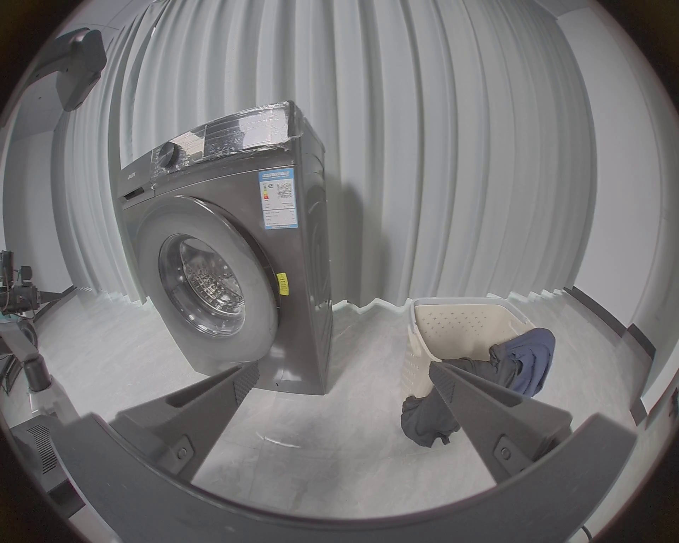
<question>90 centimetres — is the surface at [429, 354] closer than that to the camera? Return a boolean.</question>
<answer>True</answer>
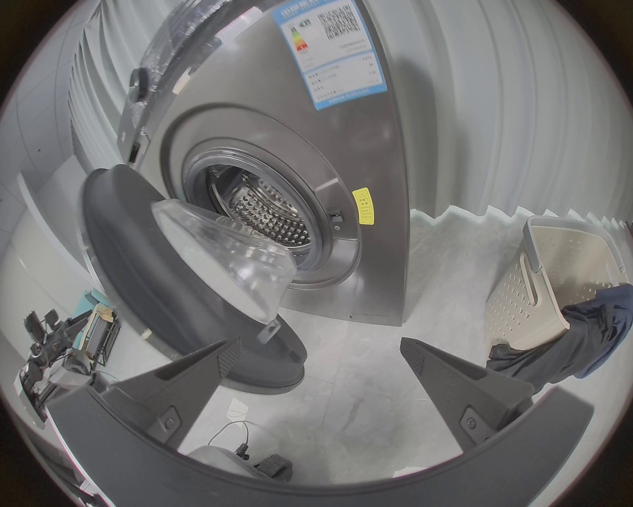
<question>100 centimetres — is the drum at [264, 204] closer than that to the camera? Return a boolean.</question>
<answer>True</answer>
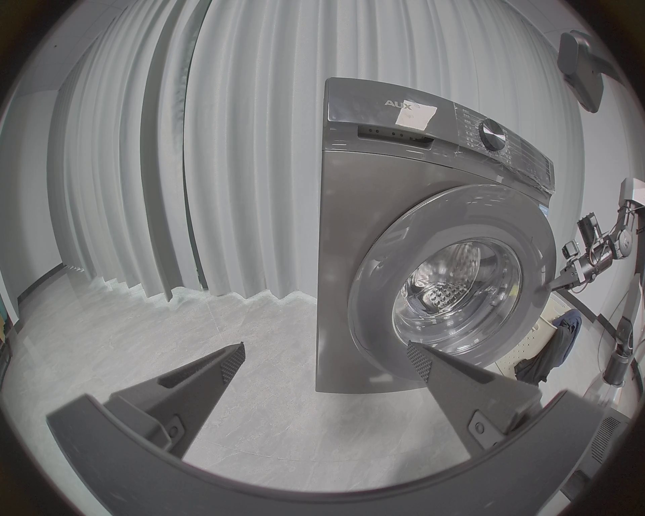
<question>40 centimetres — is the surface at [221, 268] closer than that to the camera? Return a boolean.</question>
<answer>False</answer>
